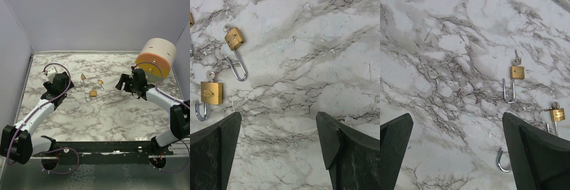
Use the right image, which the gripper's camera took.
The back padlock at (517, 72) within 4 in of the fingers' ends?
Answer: No
